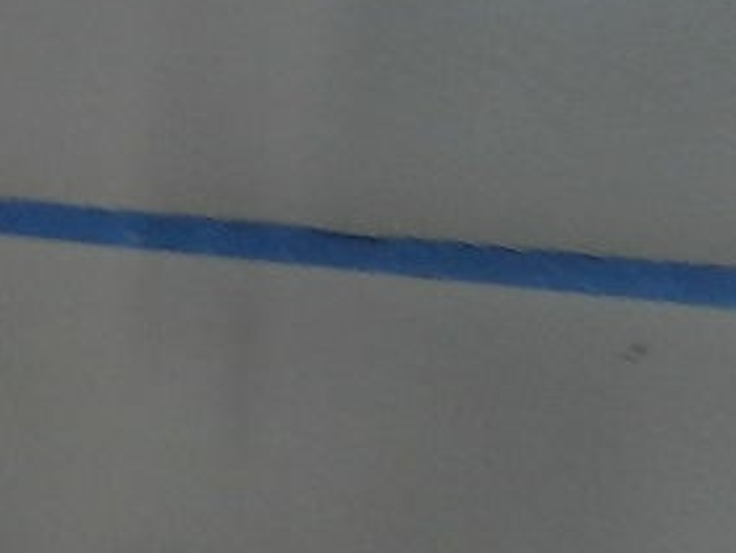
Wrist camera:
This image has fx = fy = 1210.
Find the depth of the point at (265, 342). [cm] 31 centimetres
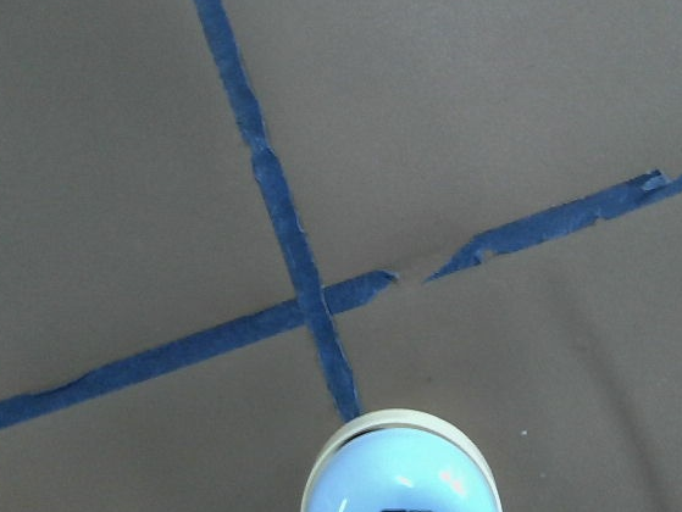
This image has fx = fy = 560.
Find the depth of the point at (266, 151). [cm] 20 centimetres
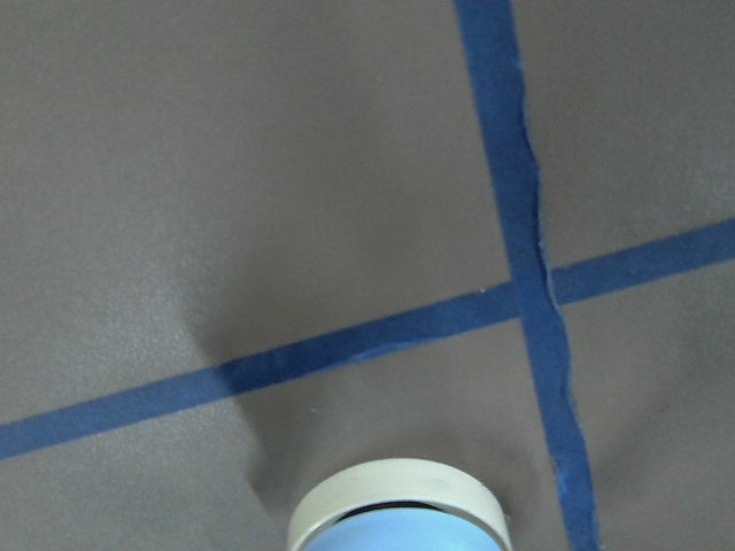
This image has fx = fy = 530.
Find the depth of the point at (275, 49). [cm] 11 centimetres
